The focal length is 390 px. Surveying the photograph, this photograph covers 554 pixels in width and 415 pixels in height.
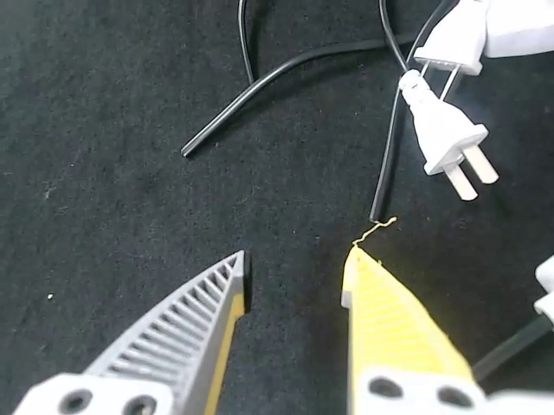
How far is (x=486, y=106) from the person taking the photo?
0.153 m

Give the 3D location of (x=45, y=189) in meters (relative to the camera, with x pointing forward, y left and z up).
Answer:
(0.192, 0.108, 0.006)

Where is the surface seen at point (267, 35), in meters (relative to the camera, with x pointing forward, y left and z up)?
(0.186, 0.000, 0.078)

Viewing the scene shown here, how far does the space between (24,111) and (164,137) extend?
3.41 inches

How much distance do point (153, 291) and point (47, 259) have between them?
5.7cm

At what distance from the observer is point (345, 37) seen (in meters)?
0.175

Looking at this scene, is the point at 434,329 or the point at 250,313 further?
the point at 250,313

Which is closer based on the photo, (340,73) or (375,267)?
(375,267)

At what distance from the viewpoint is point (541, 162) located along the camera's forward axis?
143 mm

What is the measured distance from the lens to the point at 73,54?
212mm

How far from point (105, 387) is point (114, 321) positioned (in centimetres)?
10.0

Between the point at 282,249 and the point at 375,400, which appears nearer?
the point at 375,400

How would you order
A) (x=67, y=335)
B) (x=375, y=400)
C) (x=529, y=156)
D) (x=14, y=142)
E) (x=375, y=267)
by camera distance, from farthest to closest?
(x=14, y=142) → (x=67, y=335) → (x=529, y=156) → (x=375, y=267) → (x=375, y=400)

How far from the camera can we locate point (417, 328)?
94 mm

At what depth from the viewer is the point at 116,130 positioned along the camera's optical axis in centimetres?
19.2

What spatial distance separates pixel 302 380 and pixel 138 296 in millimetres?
75

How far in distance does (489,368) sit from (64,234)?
180 millimetres

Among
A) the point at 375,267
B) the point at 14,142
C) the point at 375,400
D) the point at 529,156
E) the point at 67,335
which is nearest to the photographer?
the point at 375,400

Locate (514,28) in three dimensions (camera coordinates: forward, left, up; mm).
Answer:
(139, -87, 61)

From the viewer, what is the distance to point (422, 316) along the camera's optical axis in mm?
97

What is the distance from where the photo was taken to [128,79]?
198 millimetres

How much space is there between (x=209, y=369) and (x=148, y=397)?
0.063 feet

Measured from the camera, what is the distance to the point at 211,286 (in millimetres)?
109
